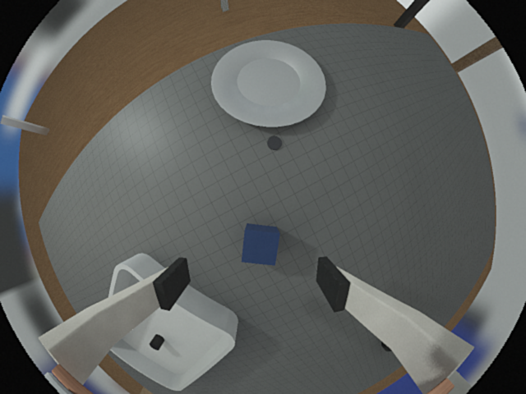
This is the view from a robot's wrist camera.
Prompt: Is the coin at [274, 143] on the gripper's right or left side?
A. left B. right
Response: B.

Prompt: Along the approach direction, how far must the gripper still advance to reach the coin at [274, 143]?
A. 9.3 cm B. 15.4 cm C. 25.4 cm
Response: A.

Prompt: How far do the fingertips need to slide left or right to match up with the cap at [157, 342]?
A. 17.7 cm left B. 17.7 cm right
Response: A.

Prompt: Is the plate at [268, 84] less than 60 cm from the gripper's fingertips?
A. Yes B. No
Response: A.

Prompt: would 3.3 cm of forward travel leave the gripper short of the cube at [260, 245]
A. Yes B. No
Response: A.

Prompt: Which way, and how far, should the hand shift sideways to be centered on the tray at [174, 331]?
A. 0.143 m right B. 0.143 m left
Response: B.

